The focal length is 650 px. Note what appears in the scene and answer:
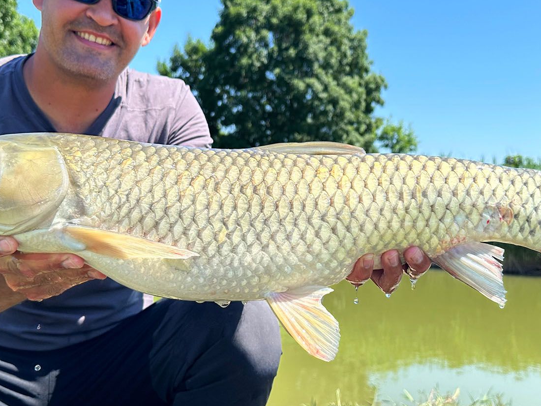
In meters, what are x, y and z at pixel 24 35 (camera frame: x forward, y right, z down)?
(16.16, -6.03, -4.13)

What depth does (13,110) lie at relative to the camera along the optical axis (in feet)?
6.00

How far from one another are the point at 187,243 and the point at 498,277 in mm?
699

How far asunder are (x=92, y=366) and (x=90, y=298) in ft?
0.64

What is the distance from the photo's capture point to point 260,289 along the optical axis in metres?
1.38

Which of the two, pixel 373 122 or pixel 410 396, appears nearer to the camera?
pixel 410 396

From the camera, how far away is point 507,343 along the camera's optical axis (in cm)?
457

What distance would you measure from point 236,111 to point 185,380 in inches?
629

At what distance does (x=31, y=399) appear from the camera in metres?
1.67

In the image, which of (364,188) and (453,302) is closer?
(364,188)

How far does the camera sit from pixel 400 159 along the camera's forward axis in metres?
1.43

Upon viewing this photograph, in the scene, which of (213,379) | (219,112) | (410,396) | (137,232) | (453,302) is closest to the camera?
(137,232)

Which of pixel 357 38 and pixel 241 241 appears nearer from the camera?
pixel 241 241

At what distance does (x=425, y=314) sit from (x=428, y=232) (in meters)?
4.56

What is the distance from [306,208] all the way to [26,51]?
16732 mm

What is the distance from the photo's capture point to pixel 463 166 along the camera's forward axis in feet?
4.60

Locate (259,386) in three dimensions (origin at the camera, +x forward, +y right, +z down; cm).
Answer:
(167, -3, 47)

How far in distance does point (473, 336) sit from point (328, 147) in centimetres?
379

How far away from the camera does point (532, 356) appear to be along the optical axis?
4197 millimetres

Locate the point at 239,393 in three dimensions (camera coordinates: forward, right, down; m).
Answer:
(1.65, -0.08, 0.48)

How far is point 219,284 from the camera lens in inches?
53.0

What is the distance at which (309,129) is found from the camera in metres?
16.8

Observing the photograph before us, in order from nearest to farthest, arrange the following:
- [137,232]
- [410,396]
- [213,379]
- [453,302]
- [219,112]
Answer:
1. [137,232]
2. [213,379]
3. [410,396]
4. [453,302]
5. [219,112]
